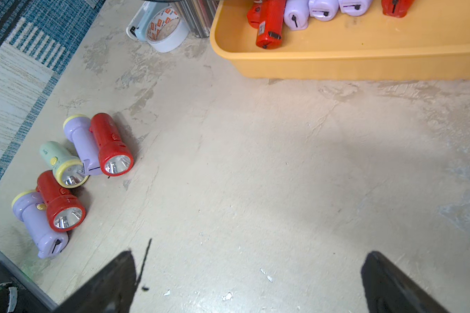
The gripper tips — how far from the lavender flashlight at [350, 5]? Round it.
34 cm.
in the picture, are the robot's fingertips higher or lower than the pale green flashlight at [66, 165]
Lower.
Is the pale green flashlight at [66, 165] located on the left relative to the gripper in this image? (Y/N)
Y.
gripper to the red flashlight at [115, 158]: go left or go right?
Left.
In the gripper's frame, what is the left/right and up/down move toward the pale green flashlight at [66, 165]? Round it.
Left by 31 cm, down by 13 cm.
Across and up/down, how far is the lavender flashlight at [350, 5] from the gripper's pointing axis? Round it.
Right by 13 cm, up by 9 cm.
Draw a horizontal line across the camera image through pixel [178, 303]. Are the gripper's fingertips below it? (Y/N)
N.
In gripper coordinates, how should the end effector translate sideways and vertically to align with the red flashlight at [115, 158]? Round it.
Left by 21 cm, down by 11 cm.
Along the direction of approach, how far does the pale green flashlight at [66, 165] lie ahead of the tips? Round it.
26 cm.
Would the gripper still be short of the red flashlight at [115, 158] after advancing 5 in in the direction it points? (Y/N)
Y.
